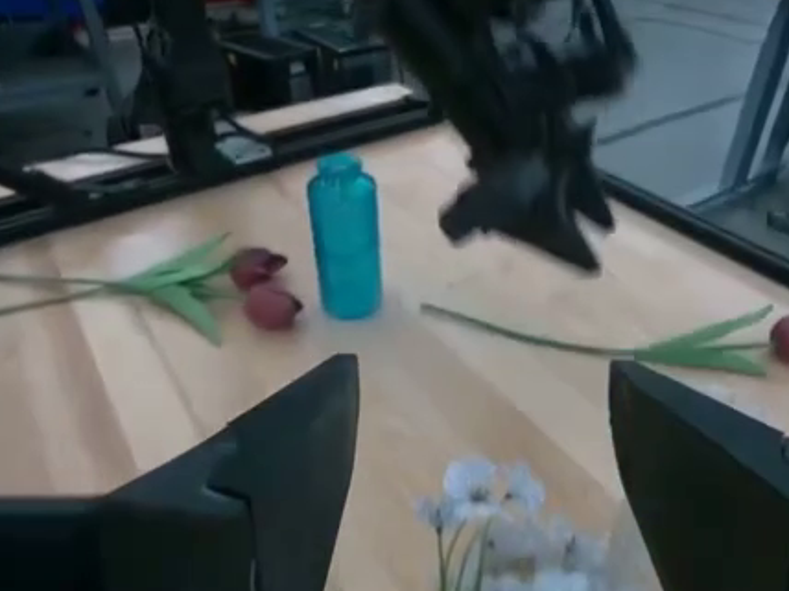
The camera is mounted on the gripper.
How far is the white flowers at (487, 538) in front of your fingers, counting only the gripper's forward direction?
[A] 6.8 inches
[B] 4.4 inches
A
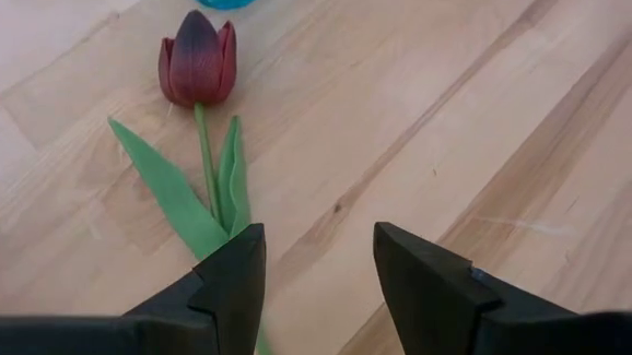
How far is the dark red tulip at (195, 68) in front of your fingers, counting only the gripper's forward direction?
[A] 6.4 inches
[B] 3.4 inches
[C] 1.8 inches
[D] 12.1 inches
B
